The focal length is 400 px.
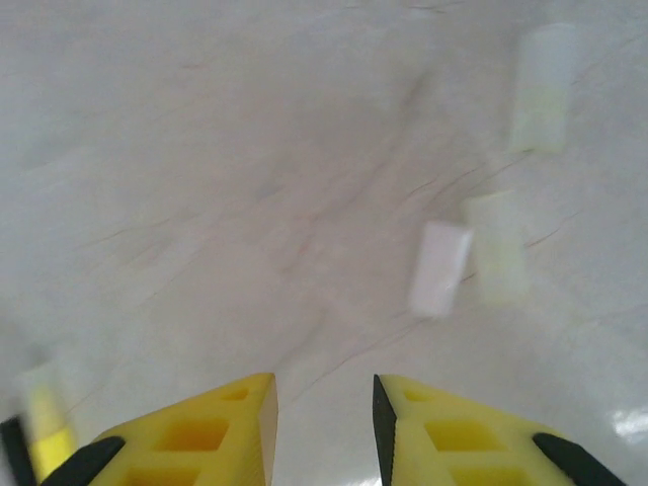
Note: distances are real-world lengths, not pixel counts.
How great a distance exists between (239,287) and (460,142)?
4.12 inches

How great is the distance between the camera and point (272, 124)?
15.7 centimetres

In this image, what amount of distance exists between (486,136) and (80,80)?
176 mm

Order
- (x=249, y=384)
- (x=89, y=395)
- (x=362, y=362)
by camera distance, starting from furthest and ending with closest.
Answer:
(x=89, y=395)
(x=362, y=362)
(x=249, y=384)

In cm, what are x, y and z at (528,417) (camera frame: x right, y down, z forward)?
(7.6, 6.3, 14.4)

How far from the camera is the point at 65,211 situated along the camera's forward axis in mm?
193

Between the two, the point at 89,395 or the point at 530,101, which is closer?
the point at 530,101

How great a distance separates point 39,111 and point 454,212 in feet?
0.641

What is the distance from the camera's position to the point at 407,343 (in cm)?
15.3

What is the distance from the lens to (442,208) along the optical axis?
0.143m

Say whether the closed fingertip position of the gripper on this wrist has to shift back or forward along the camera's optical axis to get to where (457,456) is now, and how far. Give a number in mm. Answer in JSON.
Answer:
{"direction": "back", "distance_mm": 35}

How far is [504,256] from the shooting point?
13.9cm

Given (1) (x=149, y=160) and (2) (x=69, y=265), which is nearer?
(1) (x=149, y=160)

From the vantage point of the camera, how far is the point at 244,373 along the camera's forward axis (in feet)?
0.579

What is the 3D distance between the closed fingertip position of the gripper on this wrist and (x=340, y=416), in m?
0.082

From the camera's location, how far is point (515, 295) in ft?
0.459

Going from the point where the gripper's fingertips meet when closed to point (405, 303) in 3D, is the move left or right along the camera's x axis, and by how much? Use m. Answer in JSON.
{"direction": "right", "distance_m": 0.031}

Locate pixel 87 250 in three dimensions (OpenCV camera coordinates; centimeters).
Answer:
(-11.3, 0.3, 19.3)

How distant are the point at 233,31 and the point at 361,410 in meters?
0.161

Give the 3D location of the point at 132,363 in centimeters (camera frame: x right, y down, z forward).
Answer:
(-9.2, 5.9, 19.4)

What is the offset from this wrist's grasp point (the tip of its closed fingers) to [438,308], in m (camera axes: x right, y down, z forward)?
(0.041, -0.012, 0.050)

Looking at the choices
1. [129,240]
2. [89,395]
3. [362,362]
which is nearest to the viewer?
[362,362]

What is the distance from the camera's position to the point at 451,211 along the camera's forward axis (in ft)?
0.466

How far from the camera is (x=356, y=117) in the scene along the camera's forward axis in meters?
0.147

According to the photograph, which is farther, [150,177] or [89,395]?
[89,395]

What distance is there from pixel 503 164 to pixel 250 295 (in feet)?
0.361

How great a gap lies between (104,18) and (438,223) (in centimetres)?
16.7
